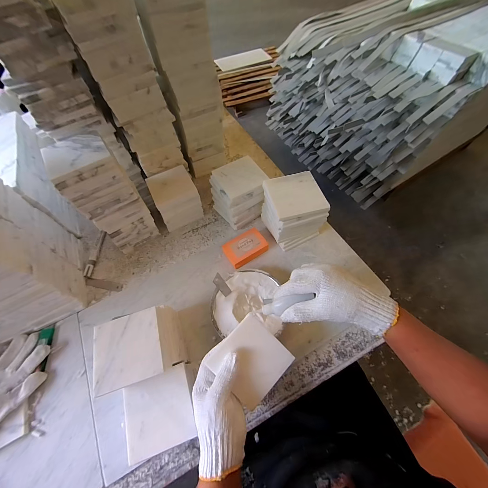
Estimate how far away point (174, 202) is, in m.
0.510
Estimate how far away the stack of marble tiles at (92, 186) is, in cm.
47.3
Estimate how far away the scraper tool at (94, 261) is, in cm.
53.4
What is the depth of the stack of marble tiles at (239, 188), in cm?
53.7
